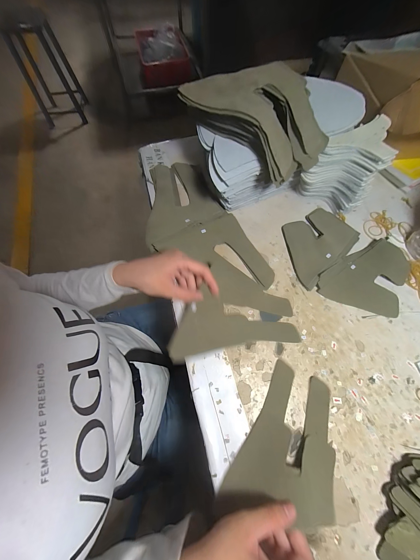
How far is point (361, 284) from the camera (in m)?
0.340
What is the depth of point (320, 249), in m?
0.370
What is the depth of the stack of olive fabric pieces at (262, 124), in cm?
31.0
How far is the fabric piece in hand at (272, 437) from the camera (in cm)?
26.4
